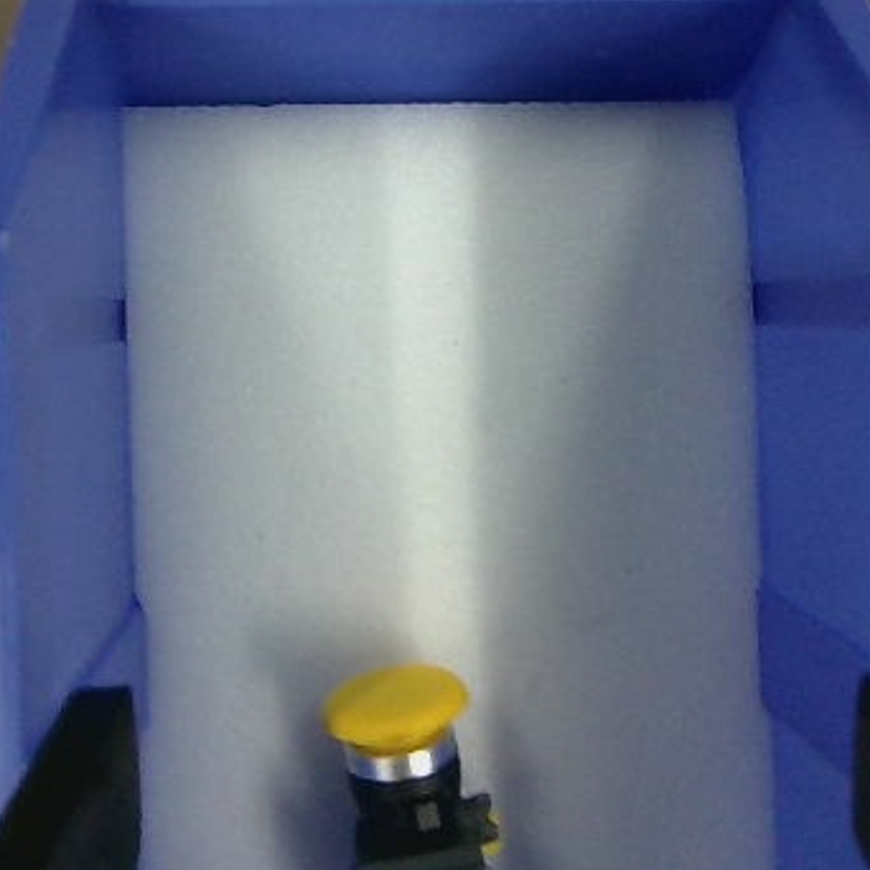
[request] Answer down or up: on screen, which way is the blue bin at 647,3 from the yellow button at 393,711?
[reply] up
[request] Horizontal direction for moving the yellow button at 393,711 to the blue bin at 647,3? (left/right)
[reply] right
